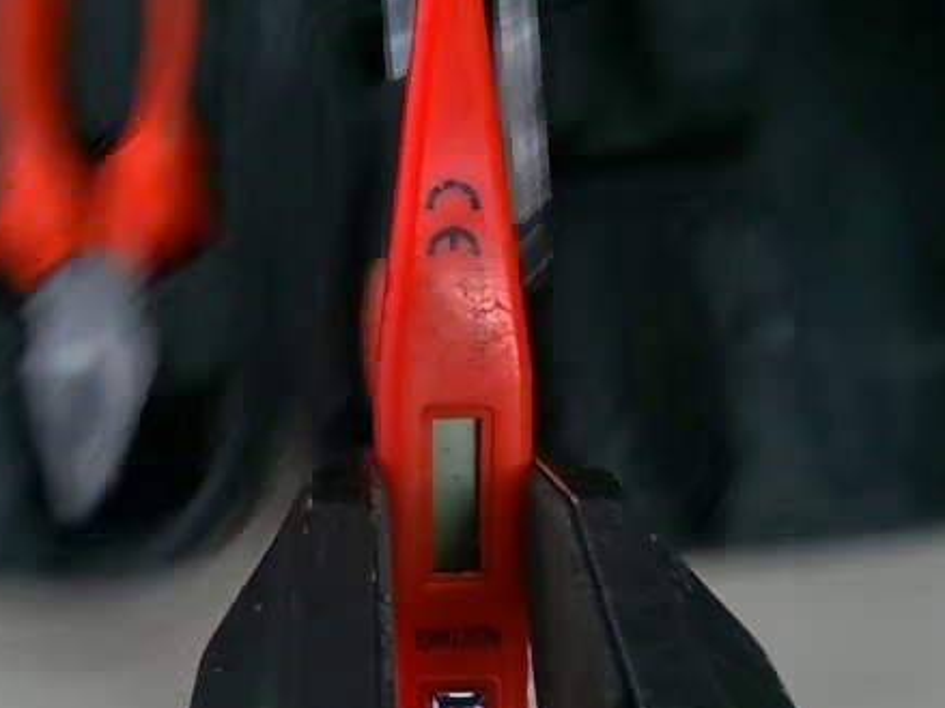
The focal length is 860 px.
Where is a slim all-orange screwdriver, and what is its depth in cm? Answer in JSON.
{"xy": [446, 407], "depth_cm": 9.0}
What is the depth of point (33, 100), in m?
0.18
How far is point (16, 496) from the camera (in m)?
0.16
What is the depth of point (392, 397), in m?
0.09
